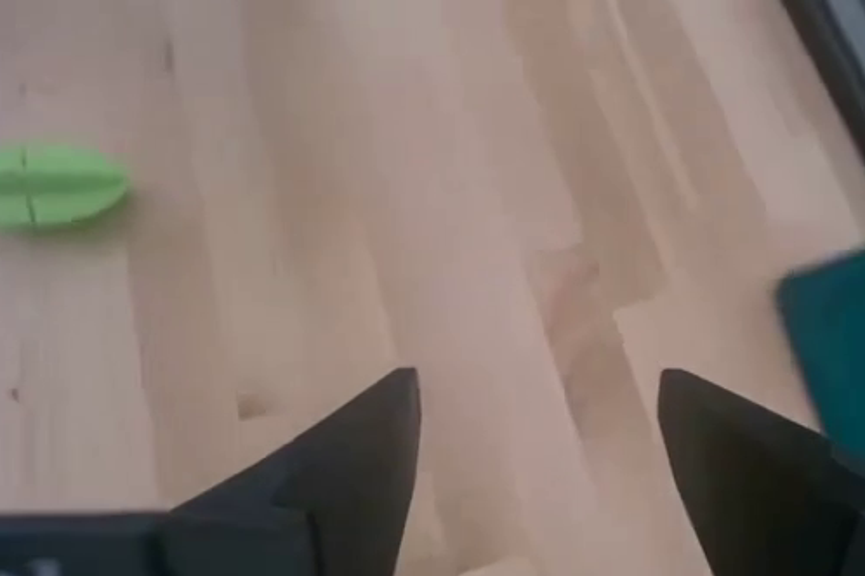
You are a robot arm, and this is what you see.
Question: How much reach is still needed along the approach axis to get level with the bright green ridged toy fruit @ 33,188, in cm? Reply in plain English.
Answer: Projected onto the approach axis, the distance from the fingertips to the bright green ridged toy fruit @ 33,188 comes to 21.3 cm.

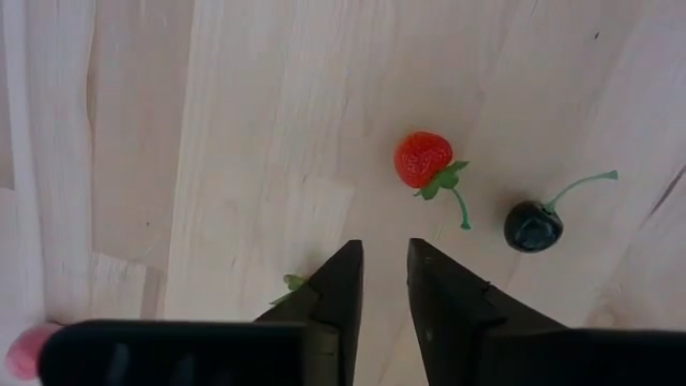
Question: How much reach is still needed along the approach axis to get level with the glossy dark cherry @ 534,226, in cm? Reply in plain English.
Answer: Projected onto the approach axis, the distance from the fingertips to the glossy dark cherry @ 534,226 comes to 4.5 cm.

